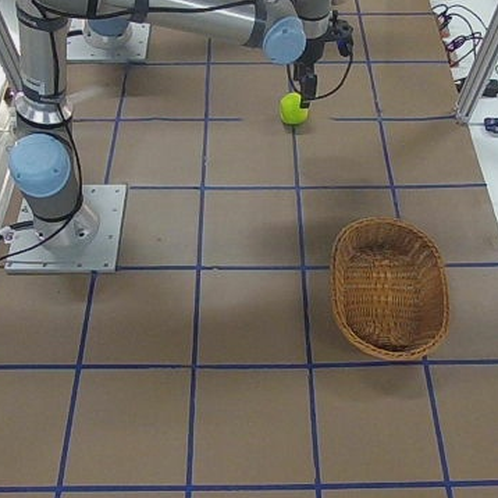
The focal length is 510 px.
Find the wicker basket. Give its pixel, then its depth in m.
(390, 287), 1.128 m
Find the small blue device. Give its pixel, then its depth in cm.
(494, 124), 149.2 cm
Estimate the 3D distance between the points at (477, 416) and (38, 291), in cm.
96.3
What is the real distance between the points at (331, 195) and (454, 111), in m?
0.448
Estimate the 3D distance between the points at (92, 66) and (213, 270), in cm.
80.8
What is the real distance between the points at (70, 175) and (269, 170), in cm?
50.2
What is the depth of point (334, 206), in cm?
126.3
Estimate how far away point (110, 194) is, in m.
1.272
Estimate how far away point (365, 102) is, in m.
1.449
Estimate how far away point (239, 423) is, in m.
1.002
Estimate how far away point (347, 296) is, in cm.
111.7
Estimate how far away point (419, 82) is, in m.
1.494
